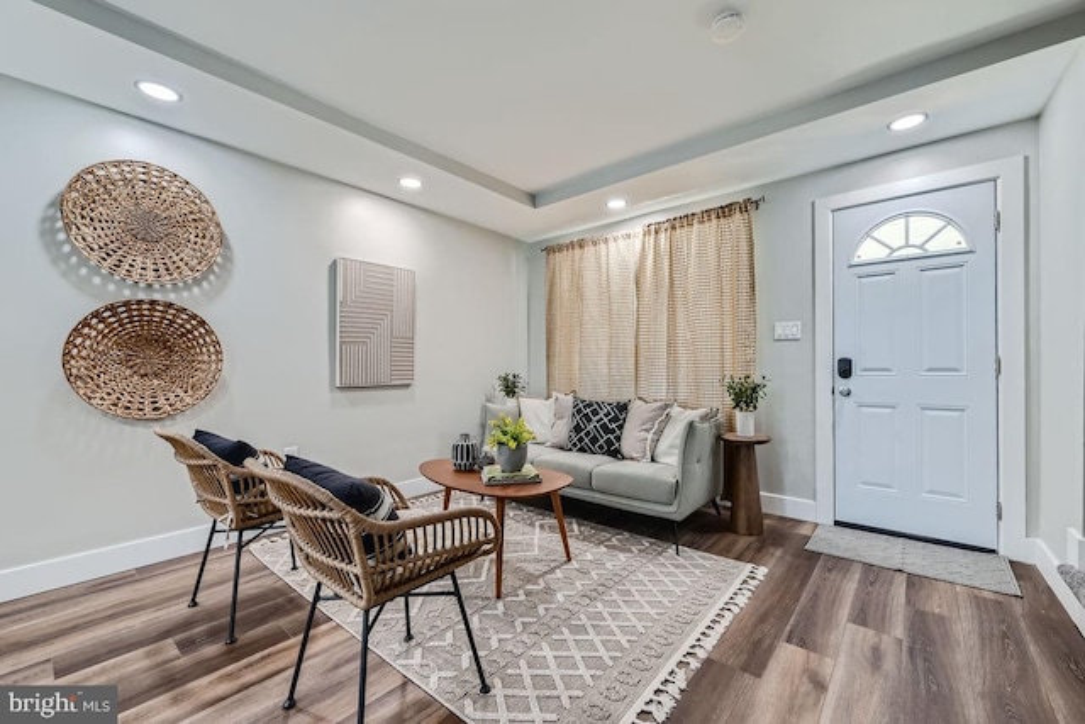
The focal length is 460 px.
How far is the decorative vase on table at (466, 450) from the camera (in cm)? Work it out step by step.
Endpoints: (465, 433), (465, 471)
True size ≈ 23.7 cm
Size in pixels = 471 - 433 = 38 px
Distance from the camera = focal length · true size / size in pixels = 460 · 23.7 / 38 = 286.9 cm
